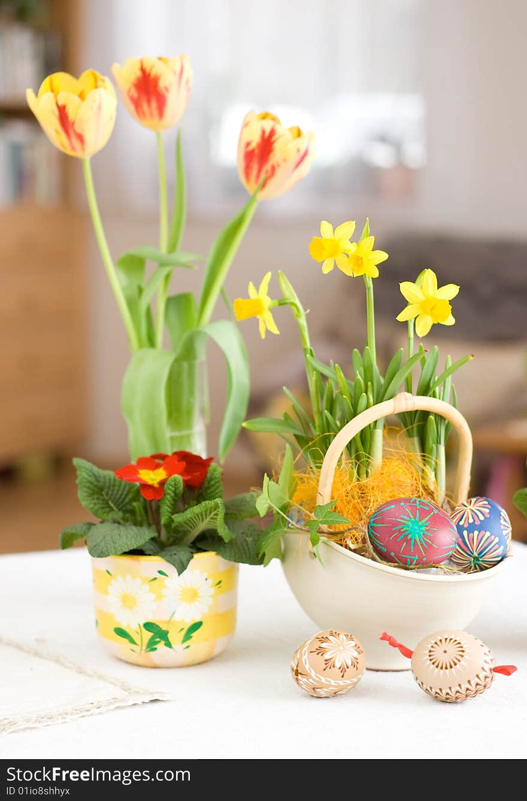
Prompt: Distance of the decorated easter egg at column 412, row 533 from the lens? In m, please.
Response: 1.101 meters

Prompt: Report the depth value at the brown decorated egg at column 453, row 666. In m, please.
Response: 1.079 meters

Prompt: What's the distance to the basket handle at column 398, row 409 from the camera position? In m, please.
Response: 1.117 meters

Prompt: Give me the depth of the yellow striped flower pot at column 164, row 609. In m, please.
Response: 1.145 meters

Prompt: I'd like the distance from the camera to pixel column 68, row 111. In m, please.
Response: 1.227 meters

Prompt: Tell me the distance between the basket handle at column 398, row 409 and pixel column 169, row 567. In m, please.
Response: 0.196 meters

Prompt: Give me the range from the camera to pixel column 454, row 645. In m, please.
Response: 1.080 meters

